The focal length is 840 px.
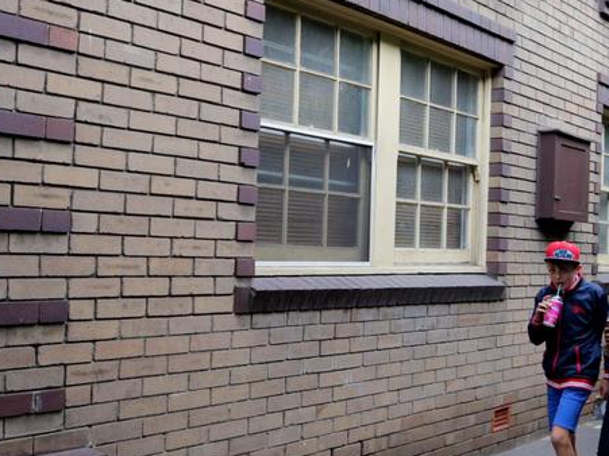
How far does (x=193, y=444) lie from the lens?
453 cm

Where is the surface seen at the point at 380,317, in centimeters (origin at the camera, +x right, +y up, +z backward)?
(49, -60, -579)

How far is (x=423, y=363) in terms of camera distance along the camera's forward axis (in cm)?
622

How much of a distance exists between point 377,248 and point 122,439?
97.5 inches

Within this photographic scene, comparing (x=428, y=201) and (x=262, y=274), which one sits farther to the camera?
(x=428, y=201)

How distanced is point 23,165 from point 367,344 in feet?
9.17

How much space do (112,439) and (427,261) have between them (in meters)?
3.19

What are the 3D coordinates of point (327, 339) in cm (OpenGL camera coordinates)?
(13, -69, -534)

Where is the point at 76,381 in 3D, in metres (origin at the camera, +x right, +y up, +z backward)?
(-1.10, -0.73, -3.97)

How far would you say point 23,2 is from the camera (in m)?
3.68

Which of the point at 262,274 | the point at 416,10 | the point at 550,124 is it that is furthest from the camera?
the point at 550,124

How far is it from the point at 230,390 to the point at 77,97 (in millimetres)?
1848

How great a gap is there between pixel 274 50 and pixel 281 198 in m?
0.92

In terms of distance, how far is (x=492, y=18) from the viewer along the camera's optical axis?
6.83 m

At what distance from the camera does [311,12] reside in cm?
546

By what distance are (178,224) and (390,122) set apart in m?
2.19

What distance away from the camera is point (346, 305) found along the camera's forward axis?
546 cm

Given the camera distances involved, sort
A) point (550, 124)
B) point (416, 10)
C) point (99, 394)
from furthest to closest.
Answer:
point (550, 124)
point (416, 10)
point (99, 394)

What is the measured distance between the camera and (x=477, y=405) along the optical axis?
6.89 m

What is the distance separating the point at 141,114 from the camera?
13.8 feet

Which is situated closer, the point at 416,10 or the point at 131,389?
the point at 131,389

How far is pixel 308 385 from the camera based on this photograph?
5.23 m

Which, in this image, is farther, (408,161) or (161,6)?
(408,161)
